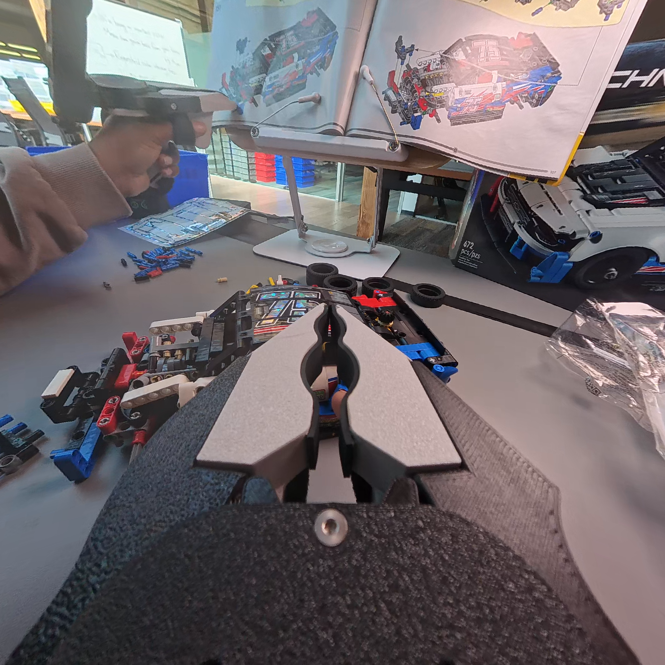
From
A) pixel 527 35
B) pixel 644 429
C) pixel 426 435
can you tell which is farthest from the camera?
pixel 527 35

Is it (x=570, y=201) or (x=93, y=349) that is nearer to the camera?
(x=93, y=349)

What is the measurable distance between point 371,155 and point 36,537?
1.400ft

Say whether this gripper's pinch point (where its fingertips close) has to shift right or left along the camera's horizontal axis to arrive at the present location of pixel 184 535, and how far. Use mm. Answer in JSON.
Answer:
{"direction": "left", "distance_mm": 26}

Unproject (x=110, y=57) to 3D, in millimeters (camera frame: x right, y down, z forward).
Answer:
(-1701, -2107, 2139)

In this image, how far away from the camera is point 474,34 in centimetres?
29.4

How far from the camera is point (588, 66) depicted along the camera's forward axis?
284 millimetres

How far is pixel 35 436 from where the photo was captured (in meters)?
0.176

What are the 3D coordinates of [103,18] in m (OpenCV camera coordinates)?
(-1.665, -2.288, 2.030)

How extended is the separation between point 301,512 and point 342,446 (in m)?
0.029

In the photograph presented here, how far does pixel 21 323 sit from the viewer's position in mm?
275

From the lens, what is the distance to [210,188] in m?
4.158

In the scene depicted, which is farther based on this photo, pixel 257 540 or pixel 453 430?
pixel 453 430

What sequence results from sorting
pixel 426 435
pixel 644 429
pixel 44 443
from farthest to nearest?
pixel 644 429
pixel 44 443
pixel 426 435

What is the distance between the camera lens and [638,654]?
0.393ft

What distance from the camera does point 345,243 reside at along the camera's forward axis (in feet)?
1.694

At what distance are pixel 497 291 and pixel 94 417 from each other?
1.542 feet

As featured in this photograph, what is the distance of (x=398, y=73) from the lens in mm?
307

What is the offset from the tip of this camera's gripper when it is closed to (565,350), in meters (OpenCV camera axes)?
(0.227, 0.032, 0.120)

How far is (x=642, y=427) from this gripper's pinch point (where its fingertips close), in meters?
0.269

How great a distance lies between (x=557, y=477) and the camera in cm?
18.3

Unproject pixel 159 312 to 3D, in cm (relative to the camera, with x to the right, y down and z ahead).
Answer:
(-19.0, -2.1, 30.6)

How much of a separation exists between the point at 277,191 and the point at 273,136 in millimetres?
4586

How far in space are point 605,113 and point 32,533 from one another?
1.855 feet

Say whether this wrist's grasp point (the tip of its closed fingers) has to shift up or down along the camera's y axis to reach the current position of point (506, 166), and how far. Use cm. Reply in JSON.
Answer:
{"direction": "up", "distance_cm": 17.6}

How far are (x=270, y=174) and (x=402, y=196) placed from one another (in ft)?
8.658

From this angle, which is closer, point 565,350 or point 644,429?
point 644,429
